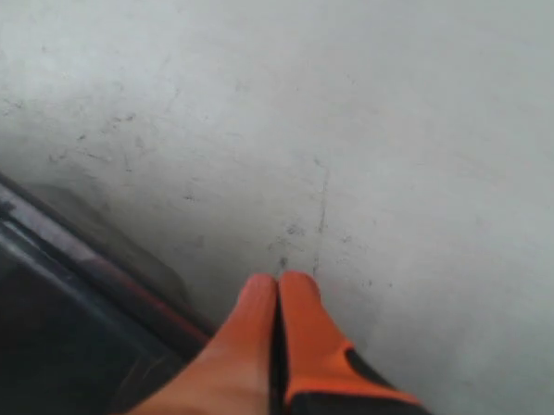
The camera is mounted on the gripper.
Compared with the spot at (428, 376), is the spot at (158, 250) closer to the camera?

No

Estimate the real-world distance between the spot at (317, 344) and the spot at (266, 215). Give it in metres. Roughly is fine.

0.12

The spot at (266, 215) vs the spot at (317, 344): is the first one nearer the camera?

No

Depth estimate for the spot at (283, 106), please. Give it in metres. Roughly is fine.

0.20

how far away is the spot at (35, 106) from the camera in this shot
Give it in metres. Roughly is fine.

0.23

